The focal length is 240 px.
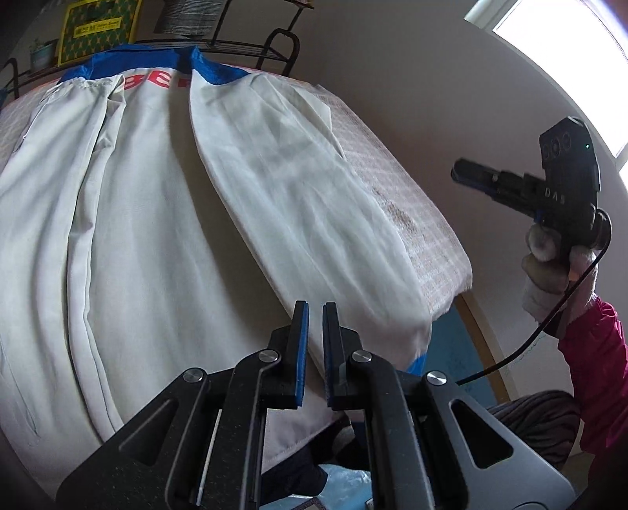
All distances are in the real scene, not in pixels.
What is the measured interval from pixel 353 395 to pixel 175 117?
12.95 inches

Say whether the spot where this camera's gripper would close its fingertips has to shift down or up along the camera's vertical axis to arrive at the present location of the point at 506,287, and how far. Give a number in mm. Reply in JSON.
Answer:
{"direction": "down", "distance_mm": 129}

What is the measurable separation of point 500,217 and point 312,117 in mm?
902

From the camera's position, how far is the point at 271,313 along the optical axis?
0.173 meters

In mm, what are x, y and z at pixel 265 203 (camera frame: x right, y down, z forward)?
(-47, -45, 220)

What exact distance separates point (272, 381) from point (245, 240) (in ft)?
0.455

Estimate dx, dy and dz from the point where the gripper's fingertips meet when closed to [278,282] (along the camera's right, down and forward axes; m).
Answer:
(-0.028, -0.011, 0.052)

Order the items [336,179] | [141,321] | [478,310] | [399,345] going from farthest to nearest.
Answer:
[478,310] > [336,179] > [399,345] > [141,321]

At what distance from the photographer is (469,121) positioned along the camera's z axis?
79.2cm

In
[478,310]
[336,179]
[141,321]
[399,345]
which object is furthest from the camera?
[478,310]

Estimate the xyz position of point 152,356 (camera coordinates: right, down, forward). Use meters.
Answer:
(-0.104, 0.067, 0.116)

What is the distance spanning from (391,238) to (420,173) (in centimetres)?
95.5

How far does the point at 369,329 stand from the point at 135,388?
189 millimetres

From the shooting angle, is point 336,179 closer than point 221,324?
No

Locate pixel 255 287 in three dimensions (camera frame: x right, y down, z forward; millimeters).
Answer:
(-46, 28, 178)

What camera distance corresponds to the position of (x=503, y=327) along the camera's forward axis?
2.794 feet

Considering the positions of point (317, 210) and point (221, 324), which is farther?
point (317, 210)

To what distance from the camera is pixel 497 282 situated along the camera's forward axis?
0.851 m

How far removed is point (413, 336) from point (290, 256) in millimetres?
144

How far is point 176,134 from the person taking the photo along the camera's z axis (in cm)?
21.9

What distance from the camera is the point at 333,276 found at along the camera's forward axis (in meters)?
0.210

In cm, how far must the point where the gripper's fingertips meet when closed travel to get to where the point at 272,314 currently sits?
5.4

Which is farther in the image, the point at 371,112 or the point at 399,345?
the point at 371,112

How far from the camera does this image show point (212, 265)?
17.0 cm

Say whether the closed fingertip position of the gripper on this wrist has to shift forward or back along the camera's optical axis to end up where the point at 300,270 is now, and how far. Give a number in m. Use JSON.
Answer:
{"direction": "forward", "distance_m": 0.068}

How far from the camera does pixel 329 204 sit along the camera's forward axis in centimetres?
25.0

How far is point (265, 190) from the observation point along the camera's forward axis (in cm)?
23.1
